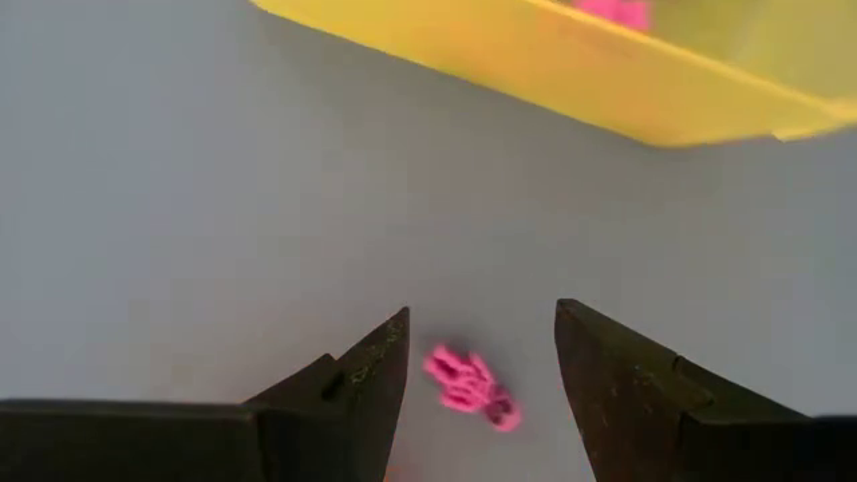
Prompt: Which direction, up or down in its own view, must the hand go to point right at the pink trinket near (470,384)? Answer in a sentence.
Response: To face the pink trinket near (470,384) head-on, the arm should shift in its camera frame down.

Prompt: Ignoring left-right and up-down, how far ahead of the fingers along the gripper's axis is the pink trinket near (470,384)? Answer in a sentence.
Response: Moving straight along its axis, the tool tip reaches the level of the pink trinket near (470,384) after 2.0 cm.

